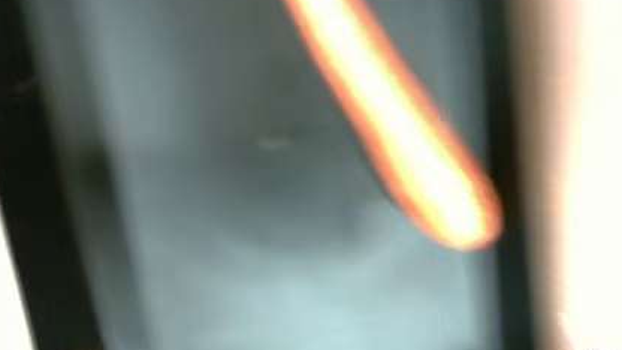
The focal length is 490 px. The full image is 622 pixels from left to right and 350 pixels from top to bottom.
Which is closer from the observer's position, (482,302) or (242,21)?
(242,21)

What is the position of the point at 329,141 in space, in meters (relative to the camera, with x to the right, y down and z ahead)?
(0.008, -0.014, 0.212)

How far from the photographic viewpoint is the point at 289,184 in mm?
211

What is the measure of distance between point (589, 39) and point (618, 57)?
1.8cm

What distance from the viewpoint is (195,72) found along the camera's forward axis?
0.663ft

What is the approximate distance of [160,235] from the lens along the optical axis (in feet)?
0.675

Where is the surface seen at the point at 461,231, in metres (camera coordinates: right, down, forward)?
(0.069, 0.026, 0.216)

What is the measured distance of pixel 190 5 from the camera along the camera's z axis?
0.200 m

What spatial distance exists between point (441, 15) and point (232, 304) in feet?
0.516

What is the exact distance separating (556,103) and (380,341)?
142 millimetres

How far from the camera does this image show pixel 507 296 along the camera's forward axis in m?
0.233

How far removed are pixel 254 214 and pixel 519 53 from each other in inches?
5.61

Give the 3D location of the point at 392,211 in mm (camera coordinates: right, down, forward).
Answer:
(37, 17, 217)

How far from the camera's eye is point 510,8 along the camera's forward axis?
220 mm

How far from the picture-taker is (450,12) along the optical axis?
21.6 centimetres

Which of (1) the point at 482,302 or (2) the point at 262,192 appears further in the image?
(1) the point at 482,302

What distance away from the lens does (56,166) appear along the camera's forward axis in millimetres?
199

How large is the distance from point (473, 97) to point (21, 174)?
0.193m

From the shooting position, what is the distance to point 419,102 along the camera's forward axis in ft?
0.713

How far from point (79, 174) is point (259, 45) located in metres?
0.089
